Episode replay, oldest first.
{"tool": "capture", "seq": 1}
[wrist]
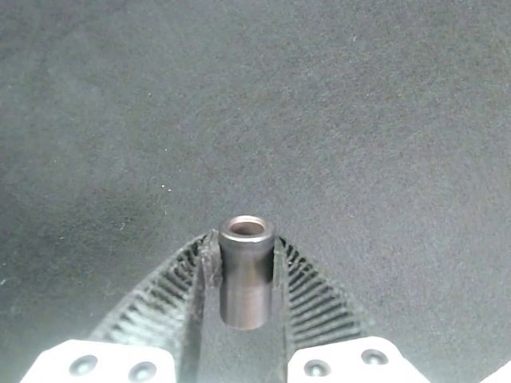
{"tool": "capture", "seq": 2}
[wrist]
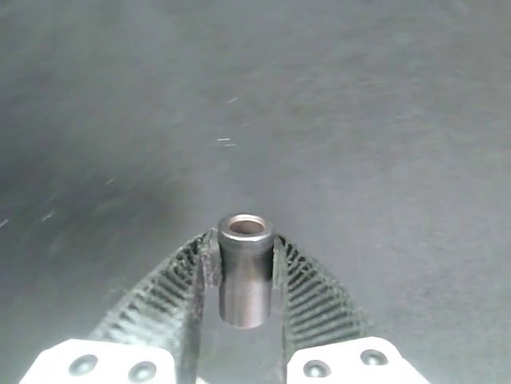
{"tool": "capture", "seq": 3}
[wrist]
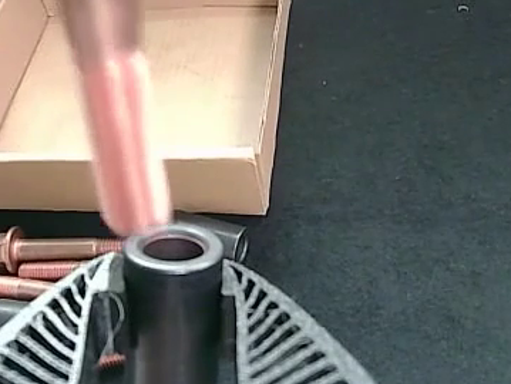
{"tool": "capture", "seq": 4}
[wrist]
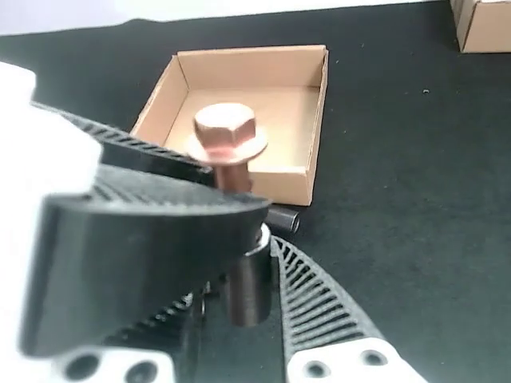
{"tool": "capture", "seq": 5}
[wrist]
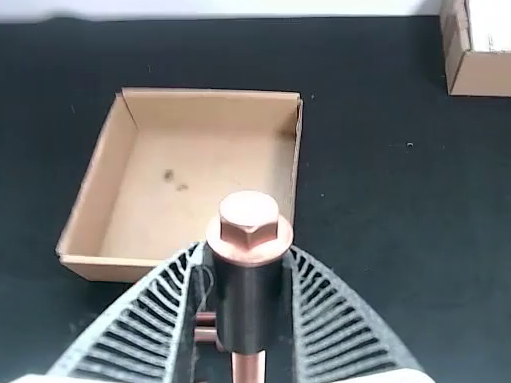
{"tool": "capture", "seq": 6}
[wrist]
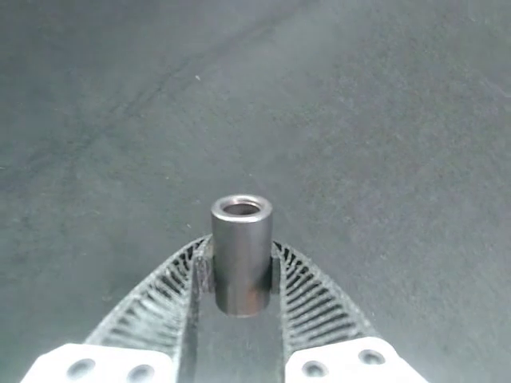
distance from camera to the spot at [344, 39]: 264 millimetres
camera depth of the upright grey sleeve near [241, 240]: 113 millimetres
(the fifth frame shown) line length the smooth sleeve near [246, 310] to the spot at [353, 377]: 44 millimetres
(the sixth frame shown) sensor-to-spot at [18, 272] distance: 201 millimetres
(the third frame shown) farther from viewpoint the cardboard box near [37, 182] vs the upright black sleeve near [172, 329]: the cardboard box
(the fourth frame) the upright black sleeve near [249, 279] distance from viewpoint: 119 millimetres
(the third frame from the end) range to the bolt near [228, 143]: 92 millimetres
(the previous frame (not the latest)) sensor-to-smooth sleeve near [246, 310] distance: 122 millimetres
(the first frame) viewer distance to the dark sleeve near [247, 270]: 121 millimetres
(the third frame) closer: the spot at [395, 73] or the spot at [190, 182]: the spot at [190, 182]
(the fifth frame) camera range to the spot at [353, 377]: 83 millimetres
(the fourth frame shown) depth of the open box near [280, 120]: 364 millimetres
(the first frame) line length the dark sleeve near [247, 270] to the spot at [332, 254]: 110 millimetres
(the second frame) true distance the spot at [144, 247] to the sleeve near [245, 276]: 110 millimetres
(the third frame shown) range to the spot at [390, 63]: 347 millimetres
